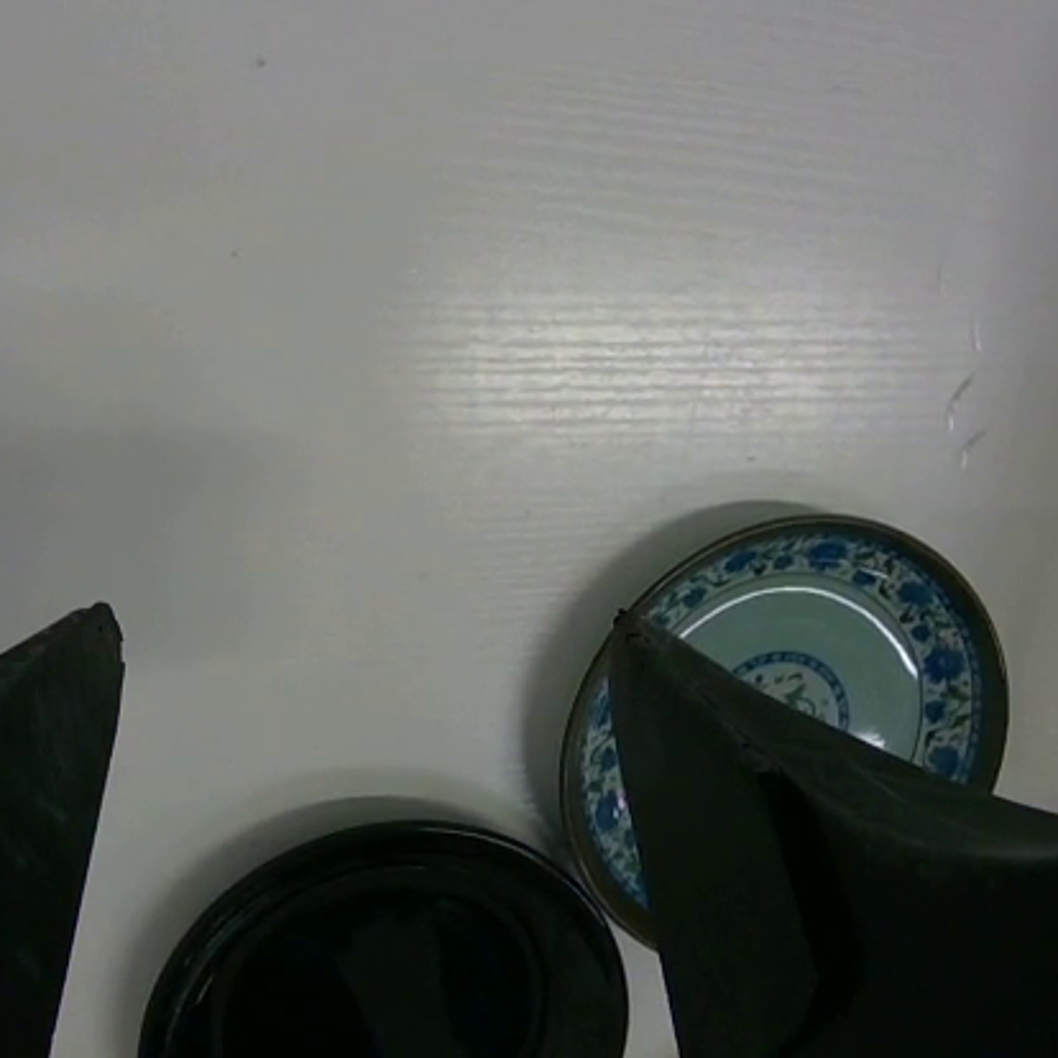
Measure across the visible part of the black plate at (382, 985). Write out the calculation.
True size ≈ 13.9 cm
Edges: (162, 972), (622, 972)
Apparent size = 622 - 162 = 460 px
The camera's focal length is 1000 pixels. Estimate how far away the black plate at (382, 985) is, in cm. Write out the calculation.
Distance from the camera = focal length · true size / apparent size = 1000 · 13.9 / 460 = 30.2 cm
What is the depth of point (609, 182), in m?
0.277
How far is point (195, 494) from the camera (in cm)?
27.3
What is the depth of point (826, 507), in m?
0.309
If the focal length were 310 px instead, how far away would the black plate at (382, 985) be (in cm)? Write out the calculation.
Distance from the camera = focal length · true size / apparent size = 310 · 13.9 / 460 = 9.4 cm
